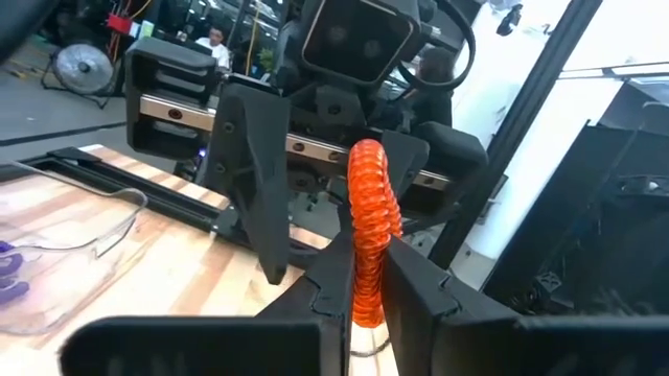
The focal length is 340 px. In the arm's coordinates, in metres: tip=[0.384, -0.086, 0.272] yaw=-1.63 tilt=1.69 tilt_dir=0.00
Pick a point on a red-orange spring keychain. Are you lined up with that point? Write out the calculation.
Red-orange spring keychain: at (374, 208)
Going straight down, the gripper lands at: (368, 250)
Gap right in the picture ~ -0.006 m
Gap up in the picture ~ -0.010 m (as if seen from straight overhead; perspective puts the point's pixel above the landing spot)
Picture right, in the arm's axes = (cos(yaw), sin(yaw)) = (cos(-1.63), sin(-1.63)) = (-0.059, -0.998)
Picture up, in the arm's axes = (-sin(yaw), cos(yaw)) = (0.998, -0.059)
Move = gap right * picture right + gap up * picture up = -0.006 * (-0.059, -0.998) + (-0.010) * (0.998, -0.059) = (-0.010, 0.007) m
Target = tip + move = (0.384, -0.086) + (-0.010, 0.007) = (0.374, -0.079) m
Length of the move = sqrt((-0.010)**2 + 0.007**2) = 0.012 m
Lined up (within 0.02 m)? 0.012 < 0.02, so yes
